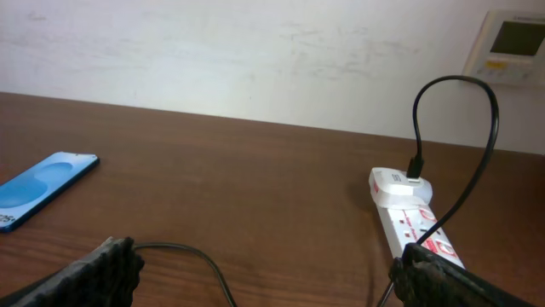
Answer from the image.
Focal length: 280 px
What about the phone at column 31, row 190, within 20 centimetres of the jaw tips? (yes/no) No
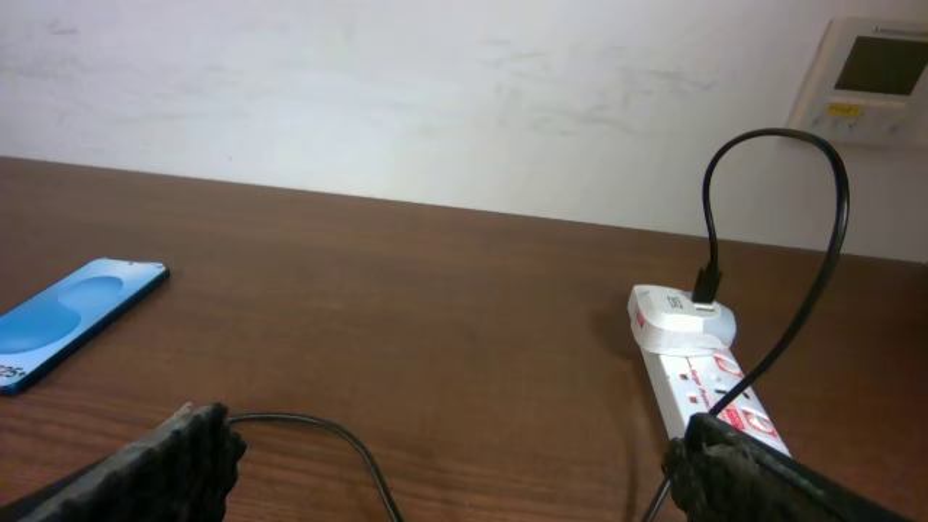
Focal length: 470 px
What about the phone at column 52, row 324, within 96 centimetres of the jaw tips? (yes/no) Yes
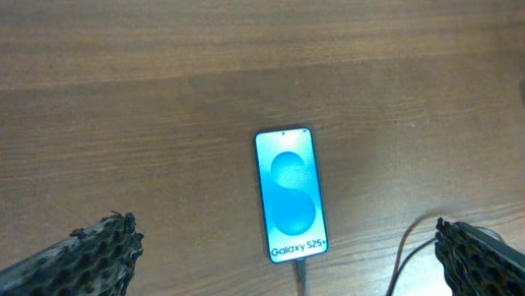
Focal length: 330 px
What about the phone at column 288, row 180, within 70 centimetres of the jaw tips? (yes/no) Yes
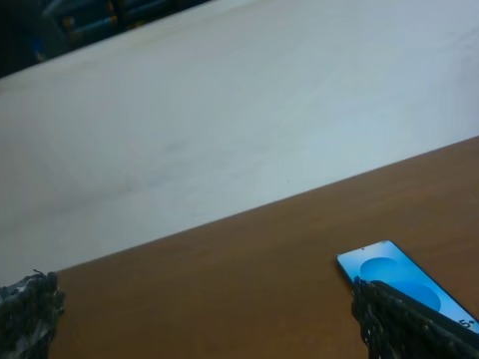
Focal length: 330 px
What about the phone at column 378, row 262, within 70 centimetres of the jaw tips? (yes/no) Yes
